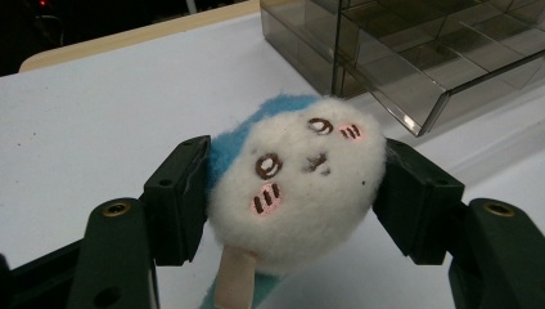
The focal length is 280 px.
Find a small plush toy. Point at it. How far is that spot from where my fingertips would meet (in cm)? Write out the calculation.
Where the fingertips would meet: pixel (297, 170), depth ≈ 11.2 cm
Small plush toy: pixel (279, 174), depth ≈ 8.1 cm
Forward = object depth − fingertip depth = 8.1 − 11.2 = -3.1 cm
Right of the fingertips ≈ -0.8 cm
Down from the fingertips ≈ -0.1 cm
Total distance = √(forward² + right² + down²) = √((-3.1)² + (-0.8)² + (-0.1)²) = 3.2 cm
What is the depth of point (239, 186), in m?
0.083
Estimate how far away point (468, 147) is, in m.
0.180
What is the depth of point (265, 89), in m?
0.238
